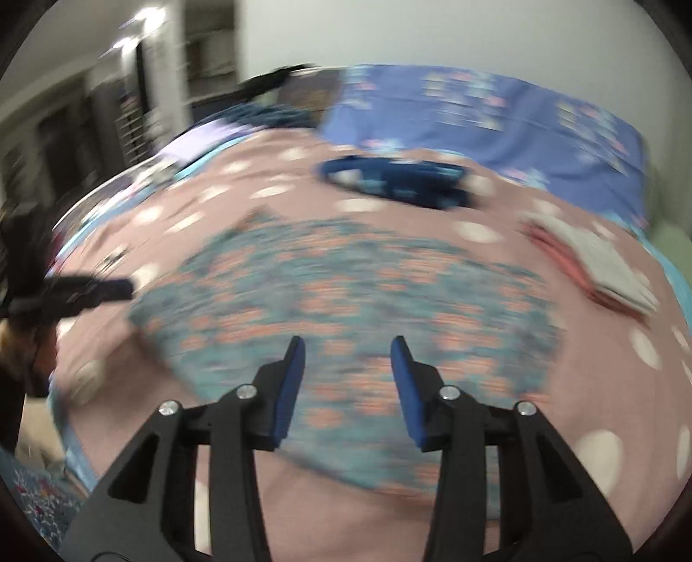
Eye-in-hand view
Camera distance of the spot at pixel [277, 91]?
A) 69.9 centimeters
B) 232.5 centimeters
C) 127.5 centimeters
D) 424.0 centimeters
C
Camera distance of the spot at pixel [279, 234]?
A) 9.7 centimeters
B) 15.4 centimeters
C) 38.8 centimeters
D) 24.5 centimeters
C
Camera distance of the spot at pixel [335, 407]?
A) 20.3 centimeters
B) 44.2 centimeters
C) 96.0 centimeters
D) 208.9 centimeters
A
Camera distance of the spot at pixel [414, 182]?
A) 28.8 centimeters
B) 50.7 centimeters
B
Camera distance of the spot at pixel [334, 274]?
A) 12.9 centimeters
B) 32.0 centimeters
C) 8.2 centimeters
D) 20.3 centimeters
B
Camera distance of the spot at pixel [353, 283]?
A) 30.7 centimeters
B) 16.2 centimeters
A
